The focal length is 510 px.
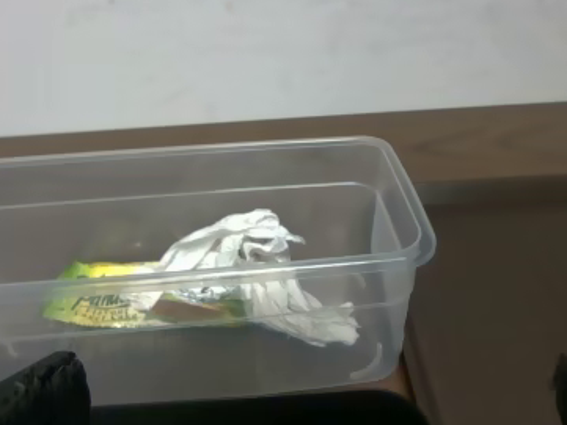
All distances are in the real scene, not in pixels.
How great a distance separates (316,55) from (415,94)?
5.18 inches

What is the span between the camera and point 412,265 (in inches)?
9.28

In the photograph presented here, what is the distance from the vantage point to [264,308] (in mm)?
249

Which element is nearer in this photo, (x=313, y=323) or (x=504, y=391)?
(x=313, y=323)

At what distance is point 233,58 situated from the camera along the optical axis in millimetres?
579

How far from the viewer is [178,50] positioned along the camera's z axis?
573 mm

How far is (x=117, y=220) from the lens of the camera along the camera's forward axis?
35.7 cm

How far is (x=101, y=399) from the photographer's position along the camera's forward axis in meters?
0.285

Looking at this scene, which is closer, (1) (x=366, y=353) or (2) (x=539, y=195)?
(1) (x=366, y=353)

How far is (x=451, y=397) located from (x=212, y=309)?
143mm

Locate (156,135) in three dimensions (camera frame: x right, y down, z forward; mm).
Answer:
(-146, -89, 599)

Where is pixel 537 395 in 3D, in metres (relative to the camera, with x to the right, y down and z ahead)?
(0.141, 0.102, 0.275)

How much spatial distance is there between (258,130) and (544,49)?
14.03 inches

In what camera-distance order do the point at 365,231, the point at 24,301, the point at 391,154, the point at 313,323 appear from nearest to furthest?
1. the point at 24,301
2. the point at 313,323
3. the point at 391,154
4. the point at 365,231

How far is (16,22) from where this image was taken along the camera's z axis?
1.809 ft

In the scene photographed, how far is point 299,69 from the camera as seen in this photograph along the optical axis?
589mm

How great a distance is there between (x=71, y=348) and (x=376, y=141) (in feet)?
0.690

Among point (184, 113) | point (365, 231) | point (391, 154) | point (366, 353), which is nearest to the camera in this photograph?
point (366, 353)

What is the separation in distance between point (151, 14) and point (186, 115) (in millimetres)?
118

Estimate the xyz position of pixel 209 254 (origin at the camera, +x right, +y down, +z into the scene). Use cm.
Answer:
(-4.5, 2.6, 32.4)

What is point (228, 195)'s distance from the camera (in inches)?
13.78

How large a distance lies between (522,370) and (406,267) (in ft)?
0.389

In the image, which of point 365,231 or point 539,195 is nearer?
point 365,231
